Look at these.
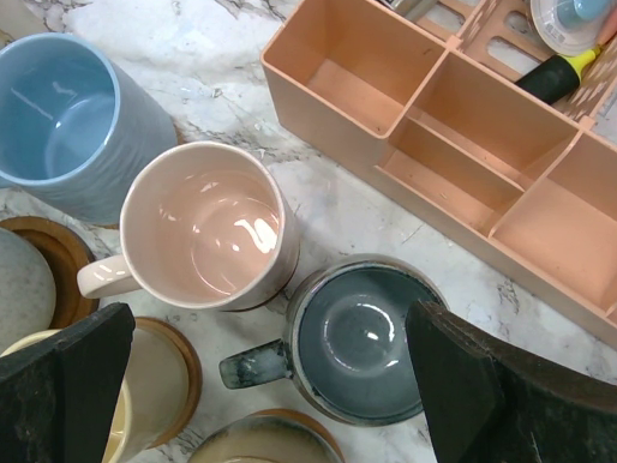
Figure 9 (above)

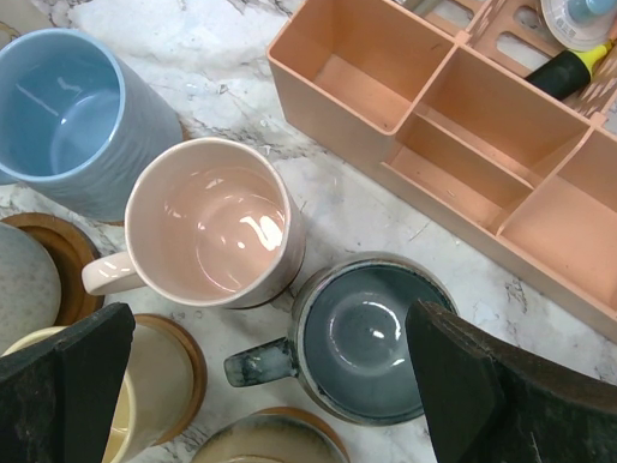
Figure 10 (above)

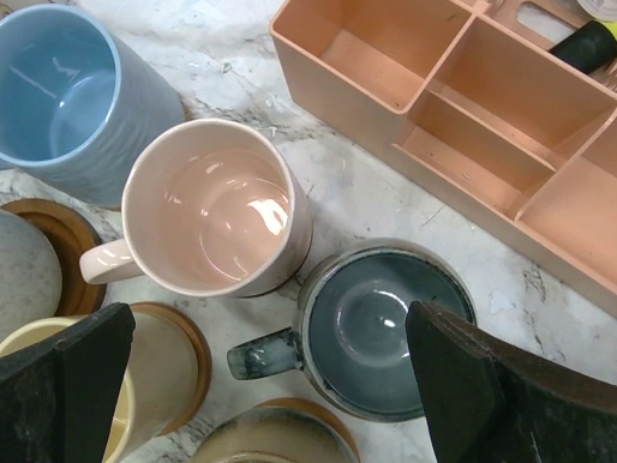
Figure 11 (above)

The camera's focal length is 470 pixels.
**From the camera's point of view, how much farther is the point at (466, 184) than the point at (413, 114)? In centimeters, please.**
4.4 cm

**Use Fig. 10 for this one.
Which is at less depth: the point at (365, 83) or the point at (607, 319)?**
the point at (607, 319)

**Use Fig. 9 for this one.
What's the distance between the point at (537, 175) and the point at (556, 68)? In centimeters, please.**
10.5 cm

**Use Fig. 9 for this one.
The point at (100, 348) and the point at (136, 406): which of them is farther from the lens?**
the point at (136, 406)

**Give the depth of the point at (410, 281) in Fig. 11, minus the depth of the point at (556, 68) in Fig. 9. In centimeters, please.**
-4.7 cm

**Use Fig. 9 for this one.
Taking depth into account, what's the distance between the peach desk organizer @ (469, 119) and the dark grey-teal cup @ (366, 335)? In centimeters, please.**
15.2 cm

